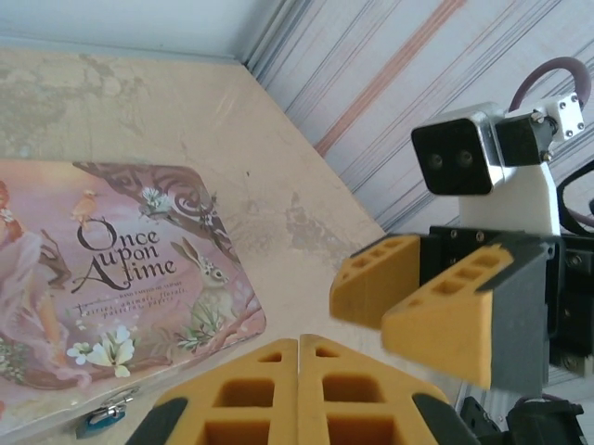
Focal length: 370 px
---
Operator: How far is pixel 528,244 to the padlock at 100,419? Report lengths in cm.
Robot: approximately 26.4 cm
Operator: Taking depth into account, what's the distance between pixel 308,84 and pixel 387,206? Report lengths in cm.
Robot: approximately 30.3 cm
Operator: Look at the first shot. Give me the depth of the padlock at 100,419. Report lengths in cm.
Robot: approximately 23.2 cm
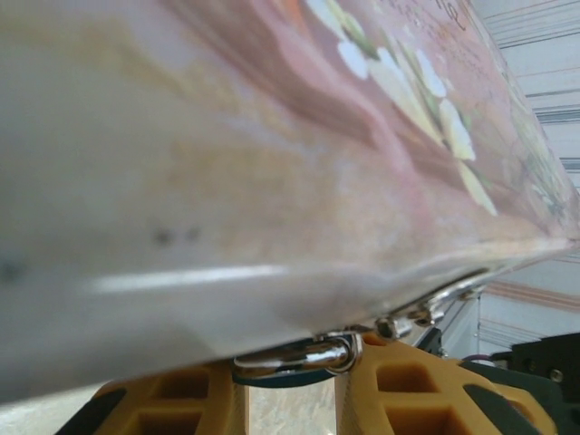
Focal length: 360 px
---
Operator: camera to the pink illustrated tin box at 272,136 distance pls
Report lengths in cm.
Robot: approximately 4.9 cm
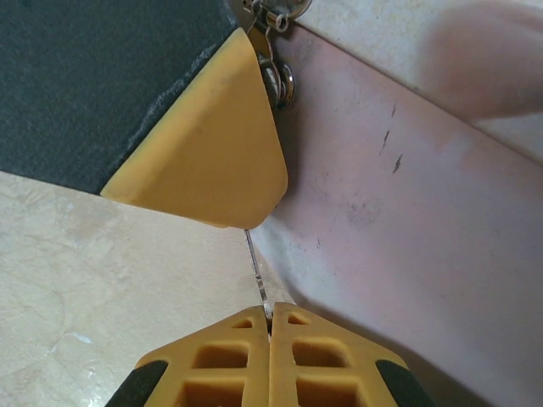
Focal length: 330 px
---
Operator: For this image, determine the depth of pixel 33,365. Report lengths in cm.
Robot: approximately 17.6 cm
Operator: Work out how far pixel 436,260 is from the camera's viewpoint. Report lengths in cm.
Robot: approximately 7.2 cm
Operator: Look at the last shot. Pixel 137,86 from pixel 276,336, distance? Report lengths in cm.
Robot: approximately 5.9 cm
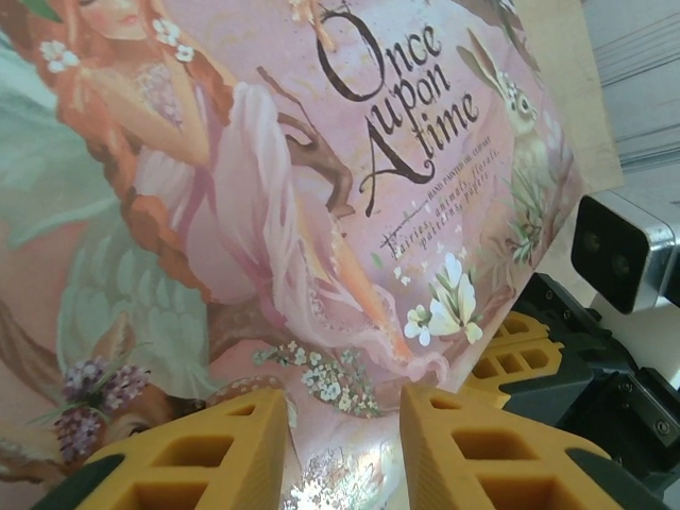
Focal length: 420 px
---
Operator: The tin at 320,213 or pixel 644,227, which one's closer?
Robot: the tin at 320,213
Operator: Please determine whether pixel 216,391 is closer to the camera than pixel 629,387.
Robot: yes
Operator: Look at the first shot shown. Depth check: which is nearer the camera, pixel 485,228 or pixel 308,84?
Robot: pixel 485,228
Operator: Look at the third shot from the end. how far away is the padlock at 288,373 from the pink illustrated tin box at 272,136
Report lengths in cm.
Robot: approximately 4.4 cm
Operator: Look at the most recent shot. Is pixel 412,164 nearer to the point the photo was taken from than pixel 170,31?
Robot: no
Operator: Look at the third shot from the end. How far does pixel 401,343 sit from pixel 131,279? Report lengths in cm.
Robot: approximately 6.4 cm
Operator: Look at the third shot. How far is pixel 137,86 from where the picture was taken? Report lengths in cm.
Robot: approximately 6.2 cm
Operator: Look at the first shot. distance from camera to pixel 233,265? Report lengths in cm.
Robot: approximately 32.0 cm
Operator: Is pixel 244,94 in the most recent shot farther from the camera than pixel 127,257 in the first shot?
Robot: no
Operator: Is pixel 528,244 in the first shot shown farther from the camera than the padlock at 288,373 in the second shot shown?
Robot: yes
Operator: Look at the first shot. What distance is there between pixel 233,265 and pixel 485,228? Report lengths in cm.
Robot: approximately 20.4 cm
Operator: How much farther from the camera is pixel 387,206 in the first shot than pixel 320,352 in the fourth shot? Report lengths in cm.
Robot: 64.0 cm
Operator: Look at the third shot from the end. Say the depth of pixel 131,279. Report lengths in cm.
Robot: approximately 3.7 cm
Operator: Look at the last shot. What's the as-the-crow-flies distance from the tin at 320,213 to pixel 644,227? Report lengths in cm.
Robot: approximately 11.0 cm
